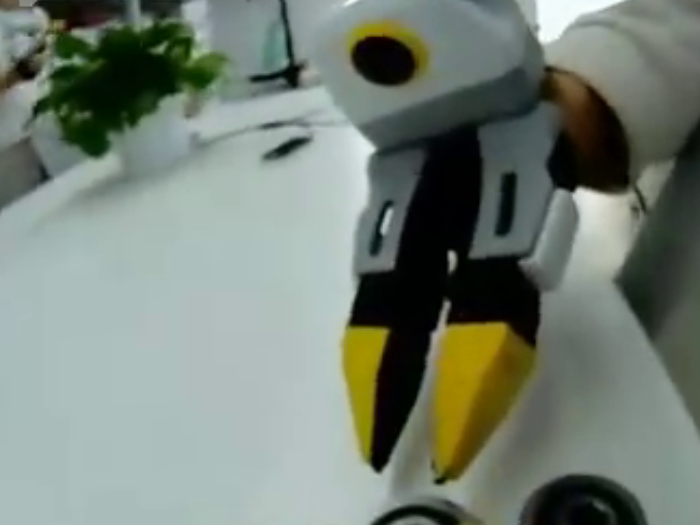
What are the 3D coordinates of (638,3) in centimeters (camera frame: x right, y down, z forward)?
(16.8, -16.8, 20.9)

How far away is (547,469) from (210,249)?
31.8 cm

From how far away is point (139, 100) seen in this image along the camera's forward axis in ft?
2.219

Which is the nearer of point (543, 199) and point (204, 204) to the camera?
point (543, 199)

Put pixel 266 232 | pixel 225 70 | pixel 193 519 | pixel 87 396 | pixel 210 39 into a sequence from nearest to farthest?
1. pixel 193 519
2. pixel 87 396
3. pixel 266 232
4. pixel 225 70
5. pixel 210 39

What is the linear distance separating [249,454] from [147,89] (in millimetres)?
689

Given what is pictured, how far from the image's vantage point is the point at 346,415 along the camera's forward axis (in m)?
0.190

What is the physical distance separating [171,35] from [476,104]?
0.730 meters

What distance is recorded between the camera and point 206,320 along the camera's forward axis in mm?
279

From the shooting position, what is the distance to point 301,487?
0.520 feet

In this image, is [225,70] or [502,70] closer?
[502,70]

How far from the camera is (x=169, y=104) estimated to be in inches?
28.94

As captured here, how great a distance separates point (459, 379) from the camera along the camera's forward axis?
0.416ft

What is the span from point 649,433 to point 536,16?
4951mm

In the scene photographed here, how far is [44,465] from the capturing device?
18.0 cm

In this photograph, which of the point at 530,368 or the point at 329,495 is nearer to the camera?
the point at 530,368

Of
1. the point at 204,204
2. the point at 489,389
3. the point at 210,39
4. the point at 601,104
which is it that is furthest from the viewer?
the point at 210,39

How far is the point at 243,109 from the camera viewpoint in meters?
1.363

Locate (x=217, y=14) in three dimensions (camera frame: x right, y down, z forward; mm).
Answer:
(-1358, -2507, 4001)

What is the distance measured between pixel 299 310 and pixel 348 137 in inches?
20.00

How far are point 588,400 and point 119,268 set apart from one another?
38.5 cm

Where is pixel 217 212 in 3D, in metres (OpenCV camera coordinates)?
(-0.140, -0.054, 0.470)

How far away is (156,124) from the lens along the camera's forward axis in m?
0.728
